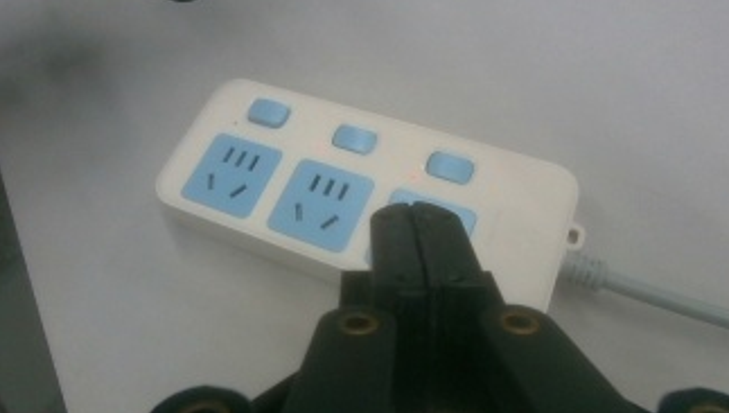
[request] In this picture, how far from the camera is the power strip @ [364, 179] in centimetres? Just the number.
[reply] 19.8
[request] In this picture, how far from the camera is the point at [472, 380] in centimetres? Just the number.
[reply] 7.4
[request] In this picture, how far from the camera is the point at [256, 366] in centimetres? Just the number.
[reply] 19.9
[request] In this picture, how far from the camera is the point at [197, 145] in centimetres? Just the number.
[reply] 21.5
[request] In this picture, how far from the camera is the point at [82, 23] in centimetres? Just the number.
[reply] 30.0
[request] In this picture, how far from the camera is the point at [190, 283] in centimetres? Just the number.
[reply] 21.7
[request] Camera distance of the point at [635, 299] in centimetres? Just the number.
[reply] 18.2
